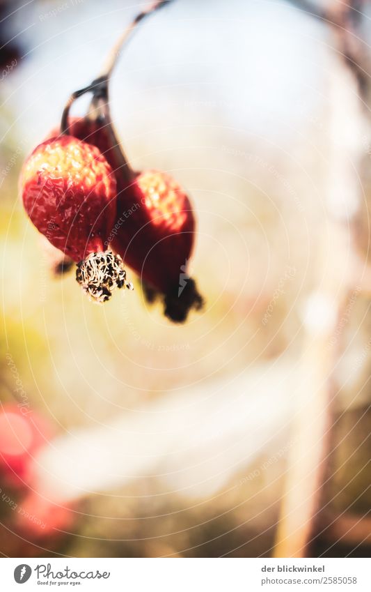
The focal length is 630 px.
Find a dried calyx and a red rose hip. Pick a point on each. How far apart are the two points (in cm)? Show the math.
Dried calyx: pixel (101, 275), depth ~ 8.2 cm
Red rose hip: pixel (76, 208), depth ~ 7.5 cm
Difference across the image ~ 0.8 cm
Depth difference = 8.2 - 7.5 = 0.7 cm
Total distance = sqrt(difference across the image**2 + depth difference**2) = sqrt(0.8**2 + 0.7**2) = 1.1 cm
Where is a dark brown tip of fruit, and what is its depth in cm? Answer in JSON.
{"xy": [177, 300], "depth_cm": 9.0}
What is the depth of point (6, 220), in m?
0.096
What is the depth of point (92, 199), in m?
0.075
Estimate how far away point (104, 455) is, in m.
0.097
